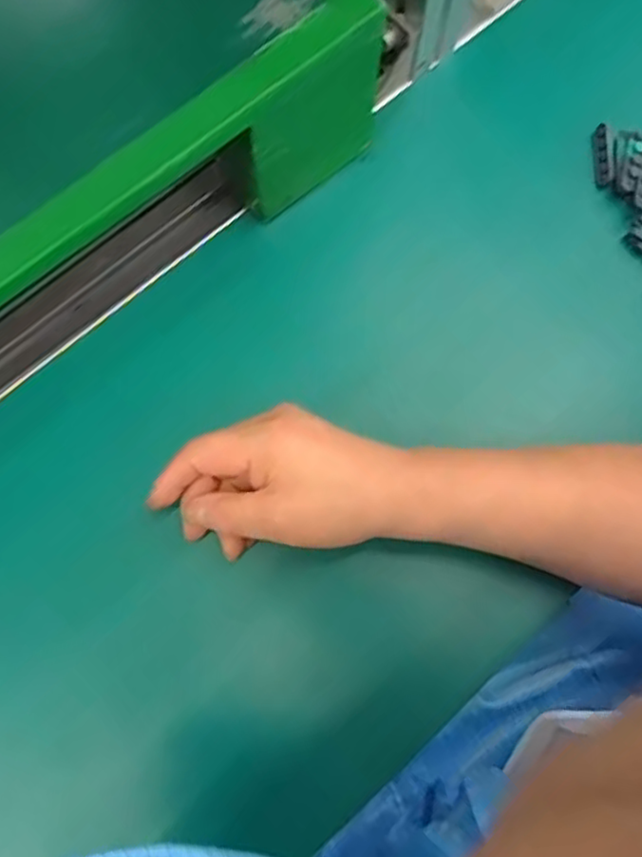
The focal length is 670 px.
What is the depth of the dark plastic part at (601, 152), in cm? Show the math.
Opposite edges: (602, 123), (604, 189)
Actual size ≈ 4.2 cm
Apparent size = √((604 − 602)² + (189 − 123)²) = 66 px
Depth = focal length × actual size / apparent size = 670 × 4.2 / 66 = 42.6 cm
